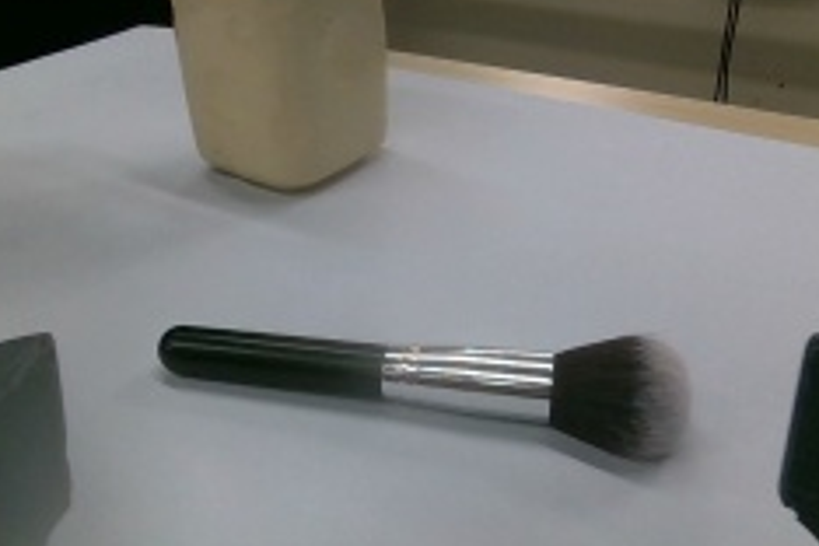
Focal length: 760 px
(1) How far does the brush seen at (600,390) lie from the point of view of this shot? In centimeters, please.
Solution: 21.0 centimeters.
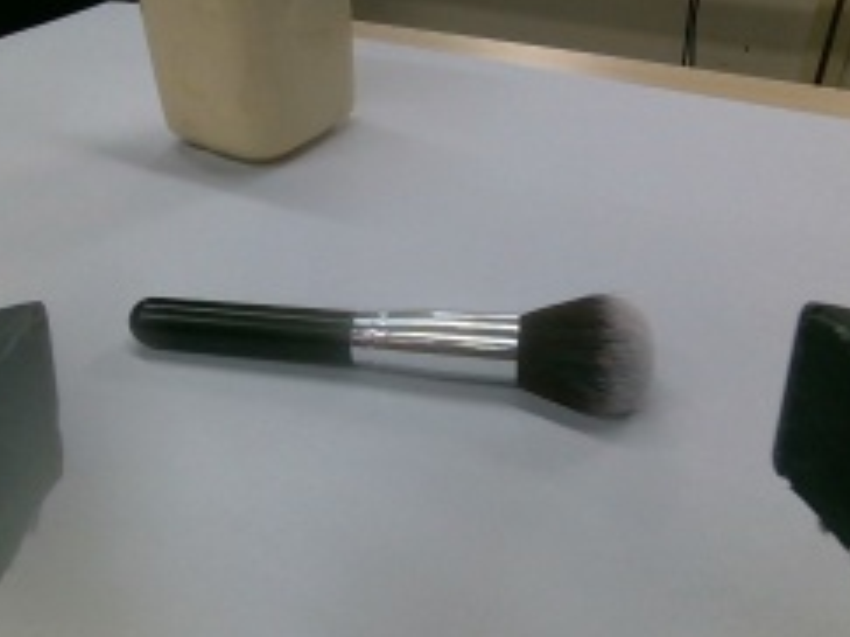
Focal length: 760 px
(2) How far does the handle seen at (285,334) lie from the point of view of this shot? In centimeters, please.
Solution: 24.2 centimeters.
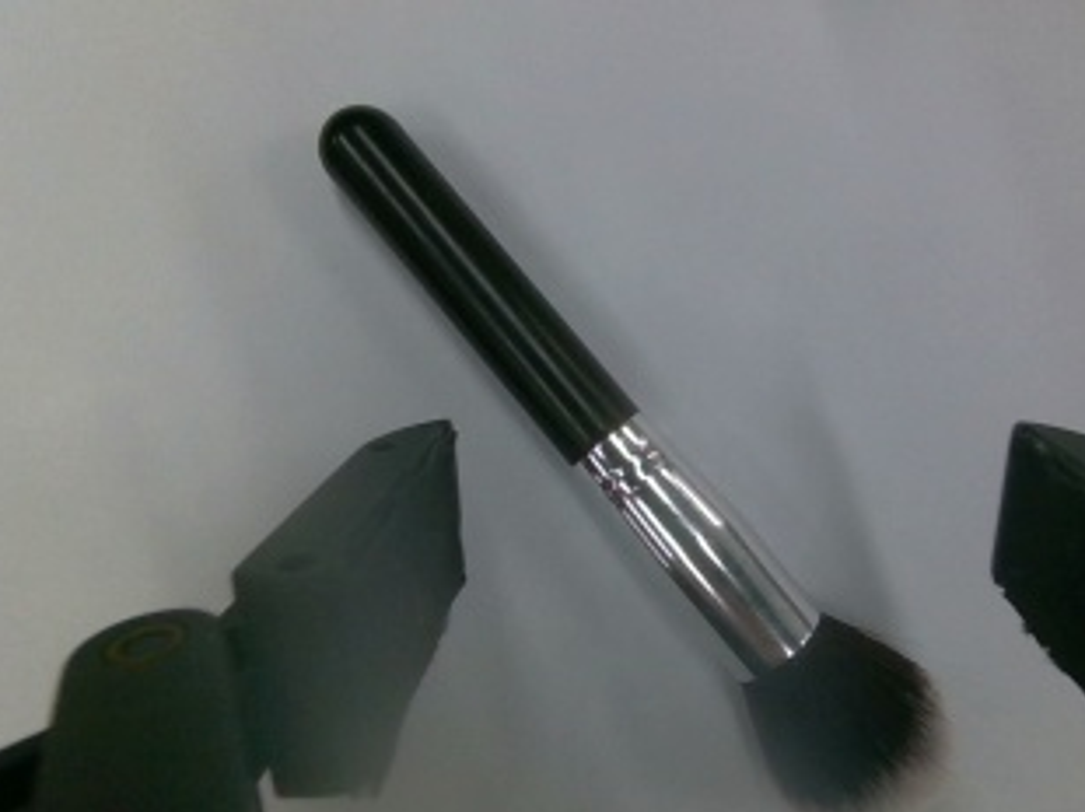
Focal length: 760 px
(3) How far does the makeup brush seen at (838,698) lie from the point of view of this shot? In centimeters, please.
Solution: 13.2 centimeters.
